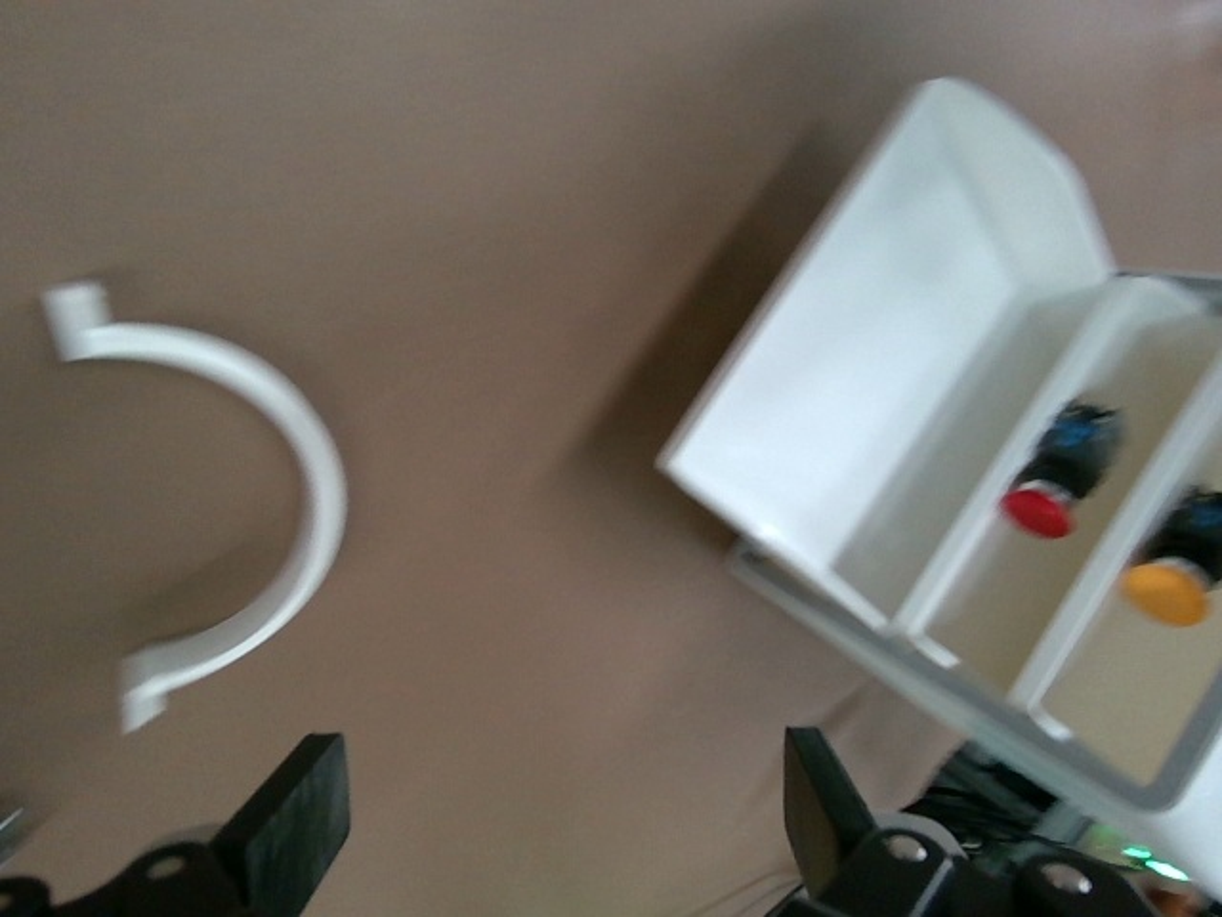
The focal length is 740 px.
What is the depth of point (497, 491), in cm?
42.2
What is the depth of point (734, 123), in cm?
42.9
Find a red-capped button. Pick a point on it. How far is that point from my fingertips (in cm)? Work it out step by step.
Where the fingertips would meet: at (570, 746), depth: about 16.4 cm
Red-capped button: at (1033, 507), depth: about 40.1 cm
Ahead = object depth - fingertip depth = 40.1 - 16.4 = 23.7 cm
Right of the fingertips: about 23.8 cm
Down from the fingertips: about -4.0 cm
Straight-line distance = sqrt(ahead^2 + right^2 + down^2) = sqrt(23.7^2 + 23.8^2 + (-4.0)^2) = 33.8 cm
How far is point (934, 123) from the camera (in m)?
0.40
